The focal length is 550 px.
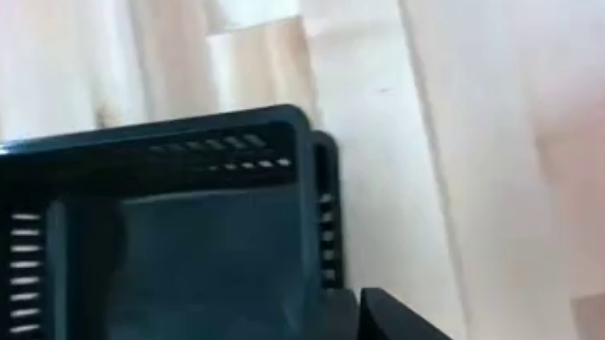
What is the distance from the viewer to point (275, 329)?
0.229 metres

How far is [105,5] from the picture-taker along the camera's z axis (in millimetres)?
264

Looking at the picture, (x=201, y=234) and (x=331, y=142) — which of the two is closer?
(x=331, y=142)

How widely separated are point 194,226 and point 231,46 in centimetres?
8.3

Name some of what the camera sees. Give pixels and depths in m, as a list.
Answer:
- black basket (125,263): 0.241 m

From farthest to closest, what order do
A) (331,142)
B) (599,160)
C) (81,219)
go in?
(81,219) → (599,160) → (331,142)

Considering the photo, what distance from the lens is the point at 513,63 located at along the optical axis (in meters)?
0.235

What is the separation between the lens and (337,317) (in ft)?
0.292

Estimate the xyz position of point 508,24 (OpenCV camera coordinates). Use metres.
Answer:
(0.088, -0.062, 0.238)

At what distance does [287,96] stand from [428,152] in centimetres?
6.6

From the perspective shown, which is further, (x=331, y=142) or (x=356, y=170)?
(x=356, y=170)

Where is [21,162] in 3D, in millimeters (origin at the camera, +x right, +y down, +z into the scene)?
(-104, -3, 202)

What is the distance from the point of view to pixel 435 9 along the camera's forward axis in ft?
0.797

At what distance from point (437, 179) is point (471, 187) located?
14mm

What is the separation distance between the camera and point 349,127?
0.240 meters

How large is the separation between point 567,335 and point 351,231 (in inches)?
3.85

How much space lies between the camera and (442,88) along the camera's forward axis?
0.779ft

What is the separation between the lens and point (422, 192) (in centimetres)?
23.2
